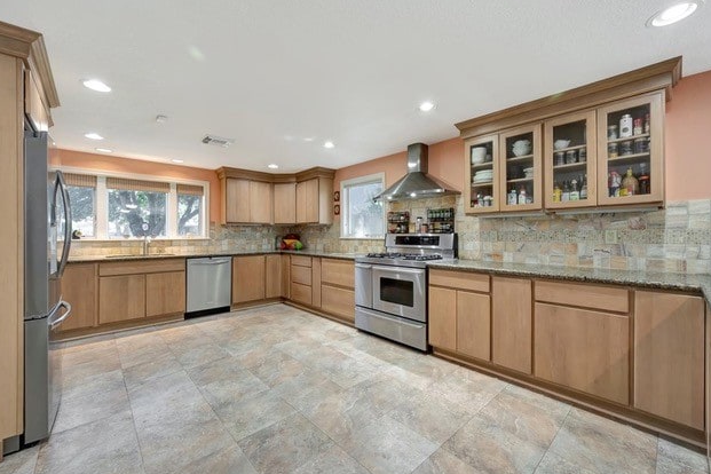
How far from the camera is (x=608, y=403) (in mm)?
2045

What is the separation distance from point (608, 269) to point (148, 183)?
5.73 meters

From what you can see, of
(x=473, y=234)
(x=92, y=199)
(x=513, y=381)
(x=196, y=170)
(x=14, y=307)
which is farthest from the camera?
(x=196, y=170)

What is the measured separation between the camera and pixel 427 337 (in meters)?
3.07

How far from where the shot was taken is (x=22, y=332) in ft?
5.63

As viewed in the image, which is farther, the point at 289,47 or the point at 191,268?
the point at 191,268

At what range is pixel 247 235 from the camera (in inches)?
221

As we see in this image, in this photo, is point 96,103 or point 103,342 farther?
point 103,342

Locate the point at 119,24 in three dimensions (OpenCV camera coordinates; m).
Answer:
(-1.28, -1.15, 1.64)

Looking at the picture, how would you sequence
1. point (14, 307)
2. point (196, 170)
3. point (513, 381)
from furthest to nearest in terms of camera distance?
point (196, 170) → point (513, 381) → point (14, 307)

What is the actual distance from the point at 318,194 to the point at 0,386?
13.2 ft

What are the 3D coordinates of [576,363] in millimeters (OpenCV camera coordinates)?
(1561, 893, 2138)

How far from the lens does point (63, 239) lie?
7.43 feet

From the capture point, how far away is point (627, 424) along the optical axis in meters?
1.95

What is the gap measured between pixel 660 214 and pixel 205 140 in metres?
4.39

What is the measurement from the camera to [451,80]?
7.36ft

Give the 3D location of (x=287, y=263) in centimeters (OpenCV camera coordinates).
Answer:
(-116, 46, 522)

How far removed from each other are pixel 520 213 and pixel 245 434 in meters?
2.78

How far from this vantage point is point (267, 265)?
5151 mm

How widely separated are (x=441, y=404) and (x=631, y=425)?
118cm

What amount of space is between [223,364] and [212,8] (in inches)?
108

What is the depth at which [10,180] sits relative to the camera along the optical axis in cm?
167
